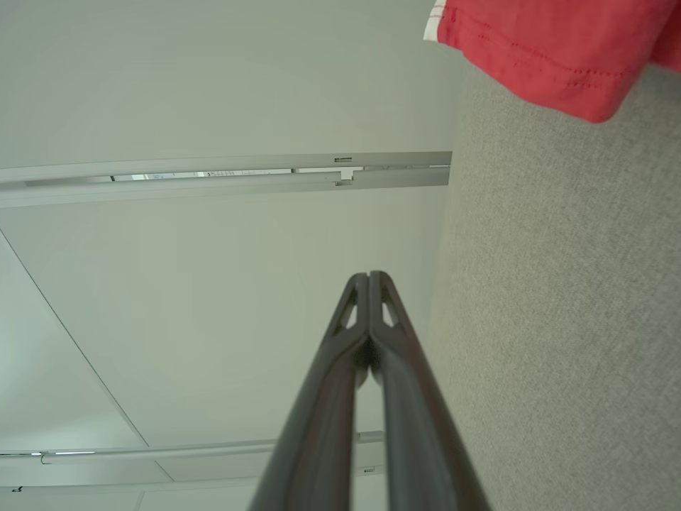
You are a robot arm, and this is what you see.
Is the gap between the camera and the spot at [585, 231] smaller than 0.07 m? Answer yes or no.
No
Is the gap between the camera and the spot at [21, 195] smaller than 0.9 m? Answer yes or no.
Yes
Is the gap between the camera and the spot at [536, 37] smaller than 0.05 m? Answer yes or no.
No
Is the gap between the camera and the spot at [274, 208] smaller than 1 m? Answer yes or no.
Yes
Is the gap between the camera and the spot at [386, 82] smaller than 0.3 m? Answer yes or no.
No
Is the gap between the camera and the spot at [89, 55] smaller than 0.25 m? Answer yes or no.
No
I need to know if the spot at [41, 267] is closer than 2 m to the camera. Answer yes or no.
Yes
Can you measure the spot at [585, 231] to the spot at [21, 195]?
Approximately 0.850 m
